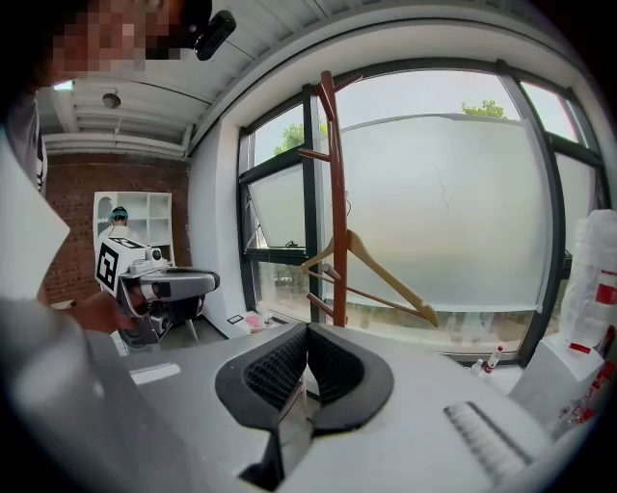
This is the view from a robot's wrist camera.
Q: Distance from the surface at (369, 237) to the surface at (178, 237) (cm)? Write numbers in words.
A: Two hundred forty-eight centimetres.
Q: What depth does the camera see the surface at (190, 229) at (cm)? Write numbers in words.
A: One hundred eighty-one centimetres.
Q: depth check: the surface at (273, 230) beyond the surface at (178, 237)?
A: Nope.
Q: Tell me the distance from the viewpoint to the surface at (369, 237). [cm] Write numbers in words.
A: Ninety centimetres.
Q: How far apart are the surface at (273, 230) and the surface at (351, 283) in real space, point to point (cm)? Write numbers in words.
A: Eighty-five centimetres.
